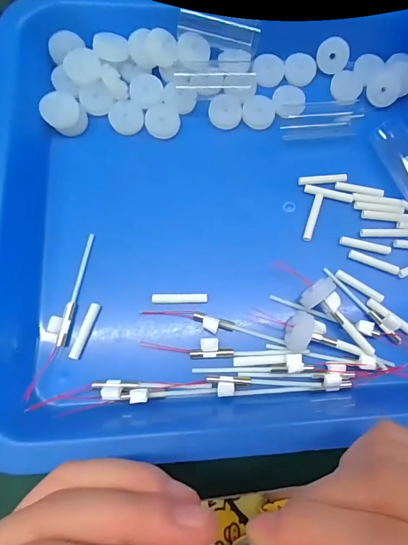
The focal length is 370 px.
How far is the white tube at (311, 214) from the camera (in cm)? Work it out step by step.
Edges: (319, 193), (306, 241)
Real size ≈ 3.0 cm
Size in the image = √((319 − 306)² + (241 − 193)²) = 50 px
Distance = focal length × real size ÷ size in the image = 370 × 3.0 ÷ 50 = 22.2 cm
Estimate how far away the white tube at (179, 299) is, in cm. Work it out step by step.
Edges: (151, 299), (208, 299)
Real size ≈ 3.2 cm
Size in the image = 208 − 151 = 57 px
Distance = focal length × real size ÷ size in the image = 370 × 3.2 ÷ 57 = 20.8 cm
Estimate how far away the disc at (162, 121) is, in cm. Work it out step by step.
Edges: (162, 102), (162, 139)
Real size ≈ 2.3 cm
Size in the image = 139 − 102 = 37 px
Distance = focal length × real size ÷ size in the image = 370 × 2.3 ÷ 37 = 23.0 cm
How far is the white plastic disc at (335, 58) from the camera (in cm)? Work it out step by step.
Edges: (332, 36), (332, 75)
Real size ≈ 2.6 cm
Size in the image = 75 − 36 = 39 px
Distance = focal length × real size ÷ size in the image = 370 × 2.6 ÷ 39 = 24.7 cm
